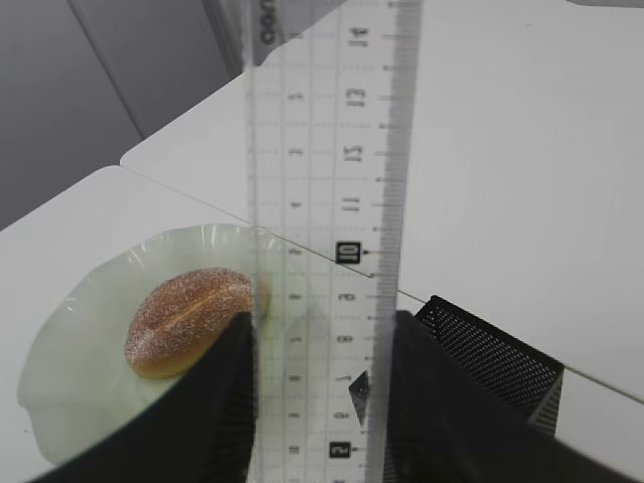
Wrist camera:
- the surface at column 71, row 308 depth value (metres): 0.41
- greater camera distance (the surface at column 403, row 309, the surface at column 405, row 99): surface at column 403, row 309
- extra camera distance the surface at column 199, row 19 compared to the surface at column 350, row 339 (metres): 1.18
